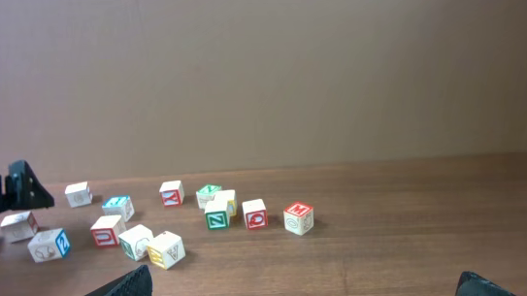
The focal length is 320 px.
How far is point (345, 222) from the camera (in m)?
0.443
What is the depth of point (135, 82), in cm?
55.5
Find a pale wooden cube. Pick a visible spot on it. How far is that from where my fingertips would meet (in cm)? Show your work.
Where the fingertips would meet: at (303, 286), depth ≈ 9.5 cm
Pale wooden cube: at (165, 247), depth ≈ 37.0 cm
Forward = object depth − fingertip depth = 37.0 − 9.5 = 27.5 cm
Right of the fingertips ≈ -16.3 cm
Down from the fingertips ≈ 5.6 cm
Distance = √(forward² + right² + down²) = √(27.5² + (-16.3)² + 5.6²) = 32.5 cm
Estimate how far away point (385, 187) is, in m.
0.529
